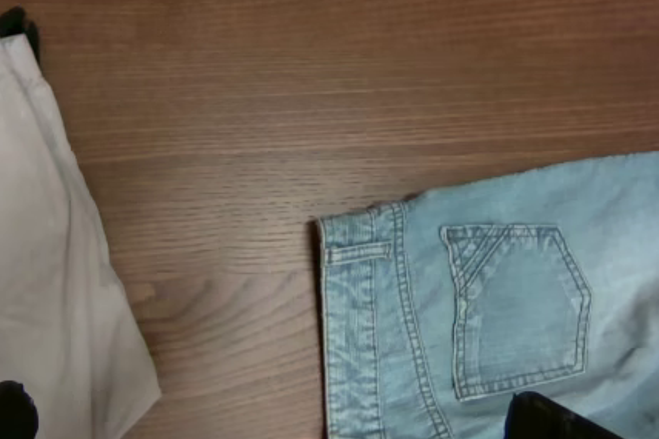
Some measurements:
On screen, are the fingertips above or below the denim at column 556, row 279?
below
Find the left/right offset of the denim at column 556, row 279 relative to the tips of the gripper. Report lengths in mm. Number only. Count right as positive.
+235
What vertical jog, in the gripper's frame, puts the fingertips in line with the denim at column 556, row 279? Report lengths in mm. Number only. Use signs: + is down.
+142
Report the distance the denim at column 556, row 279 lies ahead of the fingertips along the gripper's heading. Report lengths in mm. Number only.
278
